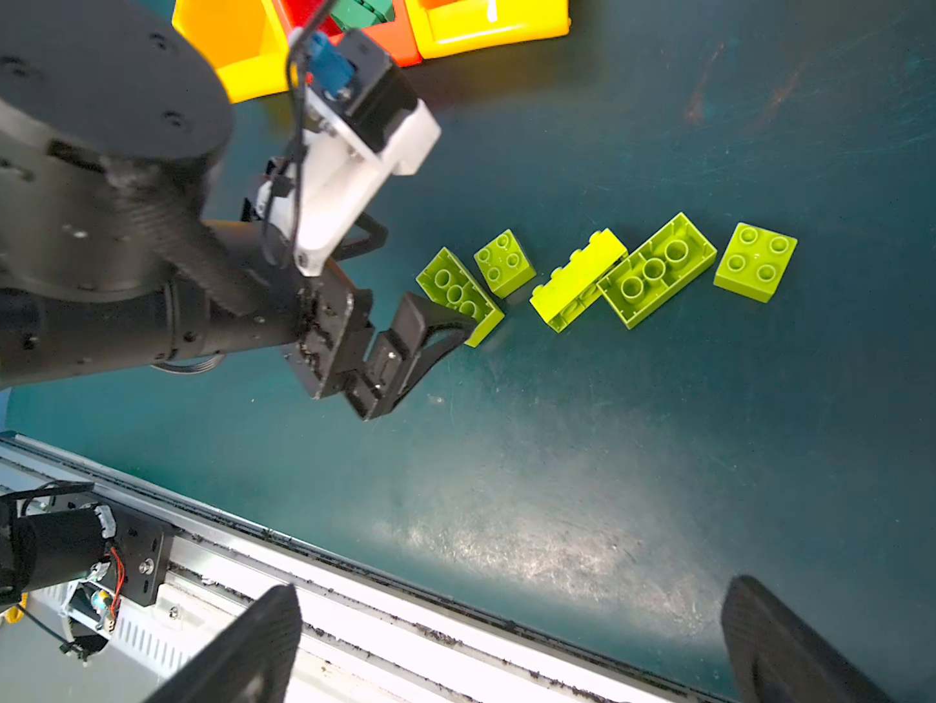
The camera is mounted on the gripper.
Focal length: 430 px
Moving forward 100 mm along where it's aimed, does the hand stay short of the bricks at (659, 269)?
Yes

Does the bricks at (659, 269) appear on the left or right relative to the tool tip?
Right

